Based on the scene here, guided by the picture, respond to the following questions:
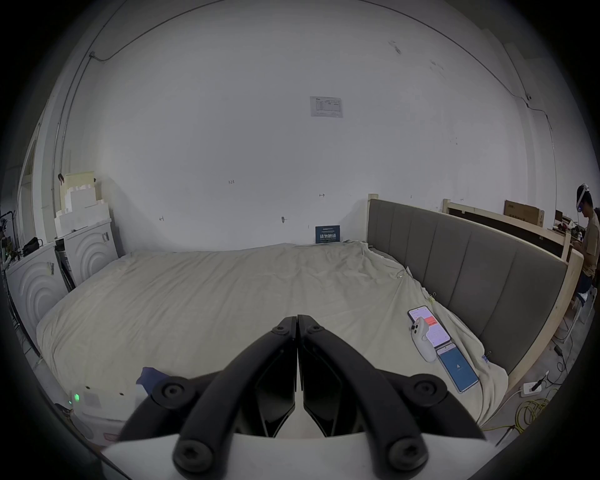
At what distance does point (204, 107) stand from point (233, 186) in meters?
0.66

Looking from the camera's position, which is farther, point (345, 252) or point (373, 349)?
point (345, 252)

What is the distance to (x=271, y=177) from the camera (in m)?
1.12

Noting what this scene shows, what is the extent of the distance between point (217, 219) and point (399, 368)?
1.28m

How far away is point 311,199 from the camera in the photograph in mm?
1186

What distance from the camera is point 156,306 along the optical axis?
0.52 metres

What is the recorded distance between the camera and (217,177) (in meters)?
1.09

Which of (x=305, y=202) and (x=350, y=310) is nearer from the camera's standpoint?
(x=350, y=310)

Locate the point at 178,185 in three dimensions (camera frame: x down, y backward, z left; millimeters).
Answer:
(-410, -1073, 902)

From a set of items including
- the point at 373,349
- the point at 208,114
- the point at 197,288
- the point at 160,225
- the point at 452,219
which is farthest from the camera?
the point at 160,225

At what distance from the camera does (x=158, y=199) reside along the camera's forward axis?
42.63 inches

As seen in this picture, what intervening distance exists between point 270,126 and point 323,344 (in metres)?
1.26

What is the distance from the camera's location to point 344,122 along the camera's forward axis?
1.03 metres

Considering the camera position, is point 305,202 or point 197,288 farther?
point 305,202

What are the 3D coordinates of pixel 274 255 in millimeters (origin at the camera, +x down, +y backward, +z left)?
(89, -1045, 156)

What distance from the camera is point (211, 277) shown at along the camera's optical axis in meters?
0.78

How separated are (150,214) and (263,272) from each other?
1152mm

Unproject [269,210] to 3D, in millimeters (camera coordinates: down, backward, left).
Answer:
(-207, -1185, 213)

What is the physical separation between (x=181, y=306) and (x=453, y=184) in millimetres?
2143

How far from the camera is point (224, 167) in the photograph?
107.4 cm

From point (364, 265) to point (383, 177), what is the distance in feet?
2.48

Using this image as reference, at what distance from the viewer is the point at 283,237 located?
1.25 metres

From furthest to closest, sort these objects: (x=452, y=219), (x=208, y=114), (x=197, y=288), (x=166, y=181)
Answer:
(x=166, y=181) → (x=208, y=114) → (x=197, y=288) → (x=452, y=219)
